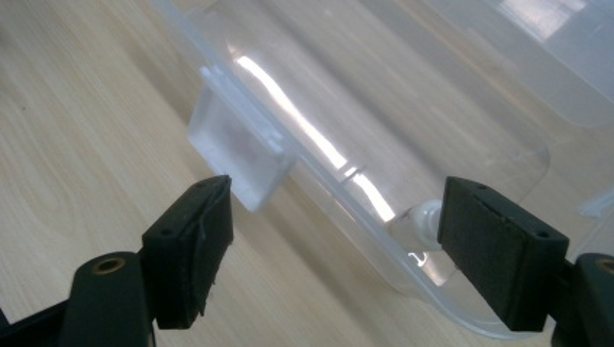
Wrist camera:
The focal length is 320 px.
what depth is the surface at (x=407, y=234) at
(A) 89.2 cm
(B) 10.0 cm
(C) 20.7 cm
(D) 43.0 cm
(C)
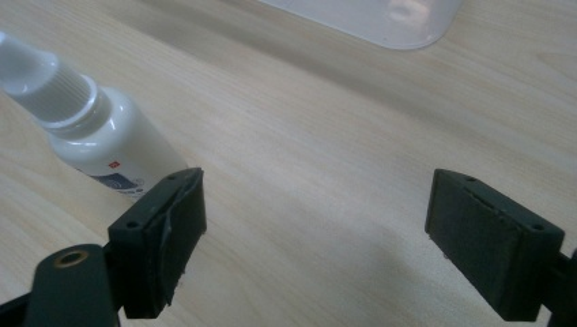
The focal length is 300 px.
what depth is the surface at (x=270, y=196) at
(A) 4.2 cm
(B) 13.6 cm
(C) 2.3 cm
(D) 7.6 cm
(B)
